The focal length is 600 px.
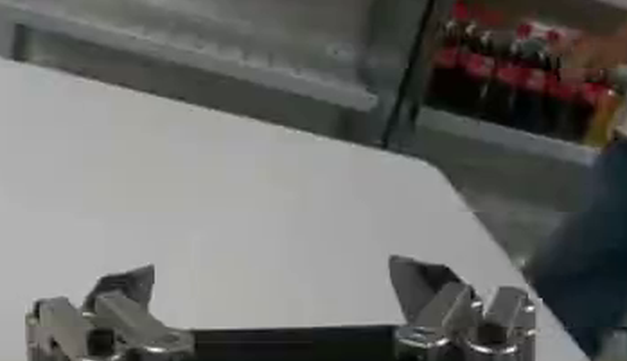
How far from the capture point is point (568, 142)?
138.6 centimetres

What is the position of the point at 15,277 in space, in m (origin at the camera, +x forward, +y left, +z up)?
(0.317, 0.165, -0.054)

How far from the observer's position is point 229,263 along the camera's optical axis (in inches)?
15.74

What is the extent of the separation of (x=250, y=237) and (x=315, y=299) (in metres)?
0.075

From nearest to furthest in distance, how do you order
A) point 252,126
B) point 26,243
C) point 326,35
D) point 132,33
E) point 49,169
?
point 26,243, point 49,169, point 252,126, point 132,33, point 326,35

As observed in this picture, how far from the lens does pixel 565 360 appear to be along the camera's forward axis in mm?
427

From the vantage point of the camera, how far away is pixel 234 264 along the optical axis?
1.317ft

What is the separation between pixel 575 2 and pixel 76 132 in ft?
4.926

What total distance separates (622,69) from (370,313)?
125.0cm

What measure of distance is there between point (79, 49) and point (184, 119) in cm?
111.0

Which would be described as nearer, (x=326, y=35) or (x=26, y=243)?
(x=26, y=243)

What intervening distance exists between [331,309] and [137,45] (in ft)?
3.369

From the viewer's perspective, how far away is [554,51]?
1370 millimetres

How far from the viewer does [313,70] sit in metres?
1.413

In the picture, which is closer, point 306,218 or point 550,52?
point 306,218

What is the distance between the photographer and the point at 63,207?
398 millimetres

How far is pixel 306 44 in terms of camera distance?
1642 mm

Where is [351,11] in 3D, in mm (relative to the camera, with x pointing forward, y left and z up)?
(1620, -99, 461)

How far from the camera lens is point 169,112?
0.637 m

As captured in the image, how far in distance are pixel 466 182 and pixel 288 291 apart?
1.497 metres

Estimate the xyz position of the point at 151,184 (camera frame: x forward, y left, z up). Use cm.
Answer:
(47.0, 13.1, -0.3)

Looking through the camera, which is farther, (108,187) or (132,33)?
(132,33)

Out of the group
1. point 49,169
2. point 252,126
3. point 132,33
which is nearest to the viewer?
point 49,169
